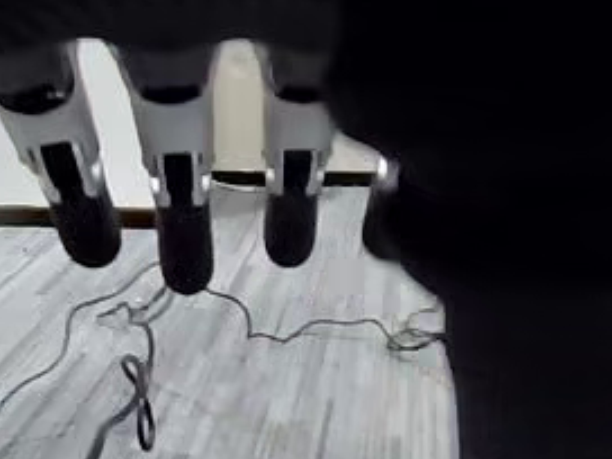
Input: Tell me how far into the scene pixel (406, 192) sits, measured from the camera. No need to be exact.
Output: 0.06m.
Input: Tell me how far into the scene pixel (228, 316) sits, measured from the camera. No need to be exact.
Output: 1.25m.
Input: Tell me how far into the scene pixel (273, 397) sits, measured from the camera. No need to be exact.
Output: 1.04m.
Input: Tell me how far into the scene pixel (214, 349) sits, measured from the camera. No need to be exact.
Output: 1.14m.
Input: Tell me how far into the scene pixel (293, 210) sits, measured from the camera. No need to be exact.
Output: 0.19m.
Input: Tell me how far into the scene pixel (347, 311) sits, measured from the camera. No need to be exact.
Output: 1.31m.
